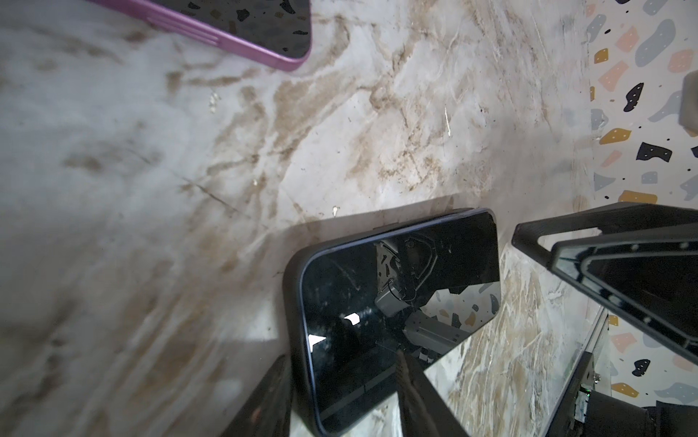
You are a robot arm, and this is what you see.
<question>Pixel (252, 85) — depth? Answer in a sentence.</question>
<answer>Its depth is about 91 millimetres.</answer>
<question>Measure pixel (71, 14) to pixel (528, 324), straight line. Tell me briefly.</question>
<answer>350 millimetres or so.</answer>
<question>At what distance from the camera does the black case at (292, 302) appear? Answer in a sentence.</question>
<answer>The depth is 91 millimetres.</answer>
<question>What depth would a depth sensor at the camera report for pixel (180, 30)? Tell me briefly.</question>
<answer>76 millimetres.</answer>
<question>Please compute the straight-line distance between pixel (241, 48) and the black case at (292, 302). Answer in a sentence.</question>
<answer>They're about 85 millimetres apart.</answer>
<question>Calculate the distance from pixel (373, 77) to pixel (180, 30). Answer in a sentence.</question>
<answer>My estimate is 85 millimetres.</answer>
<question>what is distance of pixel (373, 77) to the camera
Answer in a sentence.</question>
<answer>I'd say 127 millimetres.</answer>
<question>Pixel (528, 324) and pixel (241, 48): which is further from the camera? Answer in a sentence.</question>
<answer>The more distant is pixel (528, 324).</answer>
